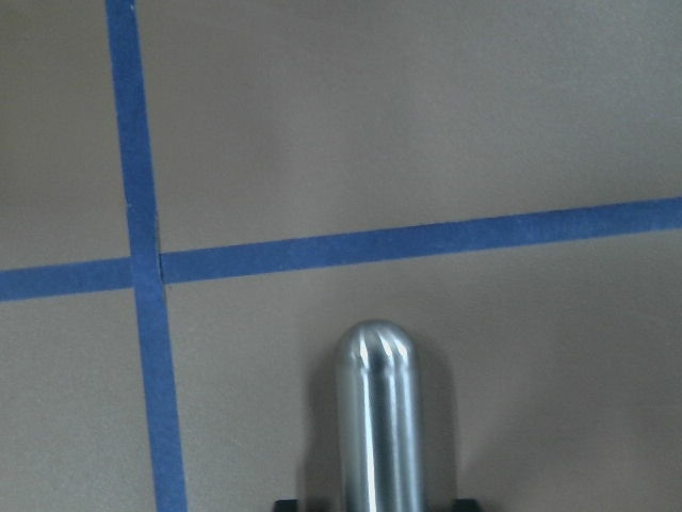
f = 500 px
depth from camera for the surface at (274, 179)
A rough figure will do.
158 mm
Find the depth of the surface at (564, 378). A rough figure will do.
156 mm
Say the depth of the surface at (122, 299). A rough figure will do.
160 mm
please estimate depth for the surface at (200, 458)
A rough figure will do.
159 mm
What's the distance to the surface at (540, 229) from the camera position? A rough figure will do.
156 mm
what is distance between the surface at (274, 179) and the surface at (200, 458)
A rough figure will do.
92 mm
Range to the surface at (420, 349)? A rough figure will do.
157 mm
